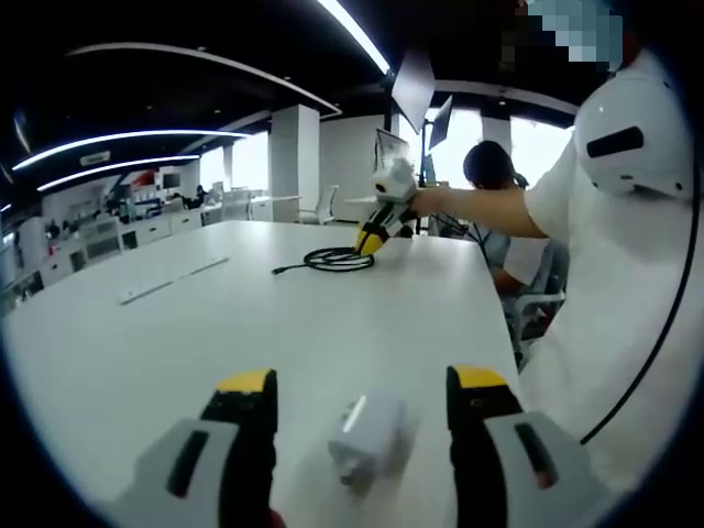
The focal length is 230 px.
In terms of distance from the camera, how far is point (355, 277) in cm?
41.5

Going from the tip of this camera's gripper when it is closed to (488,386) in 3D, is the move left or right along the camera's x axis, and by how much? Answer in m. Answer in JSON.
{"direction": "right", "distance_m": 0.058}

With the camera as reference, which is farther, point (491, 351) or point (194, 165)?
point (194, 165)

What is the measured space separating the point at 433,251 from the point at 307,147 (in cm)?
422.8

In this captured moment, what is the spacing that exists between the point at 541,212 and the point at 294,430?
0.480m

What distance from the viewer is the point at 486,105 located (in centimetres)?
312.9

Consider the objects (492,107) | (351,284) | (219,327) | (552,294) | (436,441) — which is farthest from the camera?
(492,107)

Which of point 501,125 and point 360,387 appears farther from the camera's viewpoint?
point 501,125

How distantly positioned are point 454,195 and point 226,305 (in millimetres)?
466

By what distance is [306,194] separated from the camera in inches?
166.61

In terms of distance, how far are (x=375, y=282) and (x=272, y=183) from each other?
4.460m

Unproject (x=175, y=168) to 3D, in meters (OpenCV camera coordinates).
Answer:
(-5.790, -3.044, 5.159)

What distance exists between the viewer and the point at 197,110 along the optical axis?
2847 mm

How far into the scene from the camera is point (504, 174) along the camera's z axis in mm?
635

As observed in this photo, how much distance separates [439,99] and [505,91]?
4.362 feet

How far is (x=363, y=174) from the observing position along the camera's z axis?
4.550 m

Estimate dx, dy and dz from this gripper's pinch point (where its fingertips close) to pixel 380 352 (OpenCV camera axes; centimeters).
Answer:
(2.5, 3.9, 10.0)

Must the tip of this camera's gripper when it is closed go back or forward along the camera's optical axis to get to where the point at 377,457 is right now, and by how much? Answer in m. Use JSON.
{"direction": "back", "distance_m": 0.034}

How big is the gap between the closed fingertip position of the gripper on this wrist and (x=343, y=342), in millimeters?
121

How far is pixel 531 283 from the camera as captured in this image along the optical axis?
70.8cm

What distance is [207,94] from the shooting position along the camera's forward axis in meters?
2.400

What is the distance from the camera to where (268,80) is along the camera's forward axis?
101.64 inches

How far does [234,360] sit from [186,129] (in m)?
5.823

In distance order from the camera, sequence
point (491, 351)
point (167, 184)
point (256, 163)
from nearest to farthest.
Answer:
point (491, 351) → point (167, 184) → point (256, 163)

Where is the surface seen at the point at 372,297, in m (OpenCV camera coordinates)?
(0.021, 0.048, 0.340)

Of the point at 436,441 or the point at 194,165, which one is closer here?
the point at 436,441

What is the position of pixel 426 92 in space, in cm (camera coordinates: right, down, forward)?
(33.6, -85.0, 87.8)
